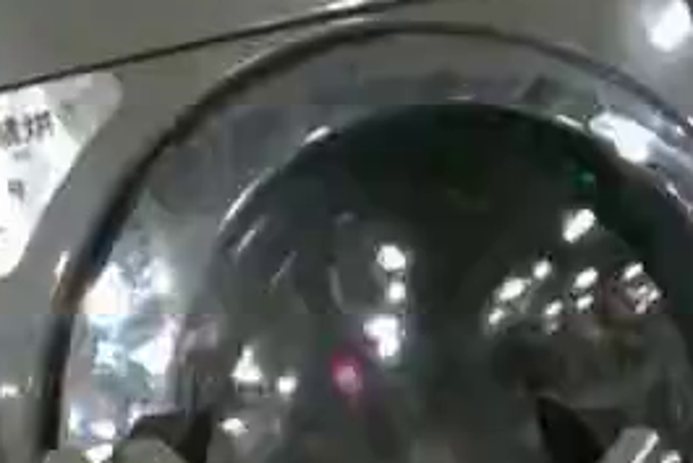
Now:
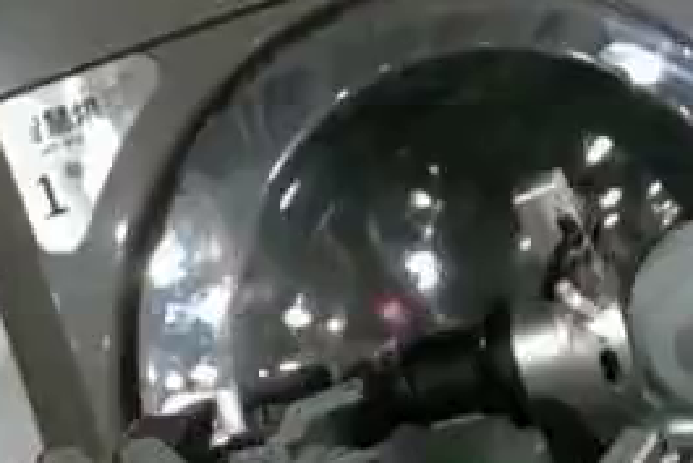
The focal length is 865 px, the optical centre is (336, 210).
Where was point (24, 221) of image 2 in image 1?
out of view
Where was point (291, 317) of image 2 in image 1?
[239, 370]
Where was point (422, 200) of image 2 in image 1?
[390, 258]
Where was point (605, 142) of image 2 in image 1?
[586, 216]
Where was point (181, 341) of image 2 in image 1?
[113, 386]
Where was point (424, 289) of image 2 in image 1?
[385, 355]
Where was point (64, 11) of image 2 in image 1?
[27, 20]
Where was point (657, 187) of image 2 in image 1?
[636, 269]
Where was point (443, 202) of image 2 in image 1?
[412, 263]
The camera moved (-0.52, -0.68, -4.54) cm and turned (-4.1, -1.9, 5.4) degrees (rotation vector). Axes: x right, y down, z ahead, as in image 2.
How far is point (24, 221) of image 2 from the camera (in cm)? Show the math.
Same point in image 1: out of view, so can't triangulate
Estimated depth ≈ 60.0 cm
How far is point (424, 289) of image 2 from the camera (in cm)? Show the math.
Same point in image 1: (385, 355)
Lens distortion: small
Corrected for the turn = (385, 355) rotated by (4.1, 1.9, -5.4) degrees = (424, 286)
Parallax in y = 286 - 289 = -3 px, too small to triangulate
Estimated depth ≈ 63.8 cm
